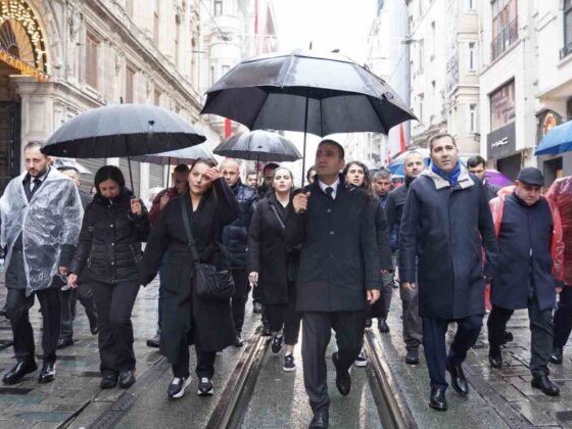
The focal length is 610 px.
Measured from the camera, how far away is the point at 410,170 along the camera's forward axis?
665 centimetres

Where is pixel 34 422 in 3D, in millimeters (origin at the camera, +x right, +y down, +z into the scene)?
(-1702, 1407, 4174)

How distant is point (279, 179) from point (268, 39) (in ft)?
176

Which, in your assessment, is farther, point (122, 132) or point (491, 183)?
point (491, 183)

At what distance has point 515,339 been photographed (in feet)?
22.0

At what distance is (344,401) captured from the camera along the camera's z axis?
182 inches

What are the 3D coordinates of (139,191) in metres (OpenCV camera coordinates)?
(-6.55, -1.03, 27.40)

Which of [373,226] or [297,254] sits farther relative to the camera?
[297,254]

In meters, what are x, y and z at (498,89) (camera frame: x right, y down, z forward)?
(8.68, -5.10, 24.37)

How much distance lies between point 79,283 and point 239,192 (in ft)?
7.56

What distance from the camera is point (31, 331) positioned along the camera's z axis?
5.37 meters

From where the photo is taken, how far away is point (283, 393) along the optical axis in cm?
488

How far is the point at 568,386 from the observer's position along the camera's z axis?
15.9 feet

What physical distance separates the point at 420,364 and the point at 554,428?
1866 millimetres

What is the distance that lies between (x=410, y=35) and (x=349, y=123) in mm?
39552

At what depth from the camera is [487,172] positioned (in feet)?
25.3

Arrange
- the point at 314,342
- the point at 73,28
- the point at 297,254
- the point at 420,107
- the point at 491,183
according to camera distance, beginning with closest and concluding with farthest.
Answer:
the point at 314,342 → the point at 297,254 → the point at 491,183 → the point at 73,28 → the point at 420,107

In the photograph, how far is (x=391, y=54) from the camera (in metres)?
53.6

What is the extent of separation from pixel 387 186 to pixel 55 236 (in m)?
4.15

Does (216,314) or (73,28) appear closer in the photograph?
(216,314)

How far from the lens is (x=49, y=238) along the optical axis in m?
5.33

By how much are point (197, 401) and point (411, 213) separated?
2.14 m

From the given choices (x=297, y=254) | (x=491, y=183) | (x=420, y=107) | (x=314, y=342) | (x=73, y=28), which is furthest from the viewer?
(x=420, y=107)
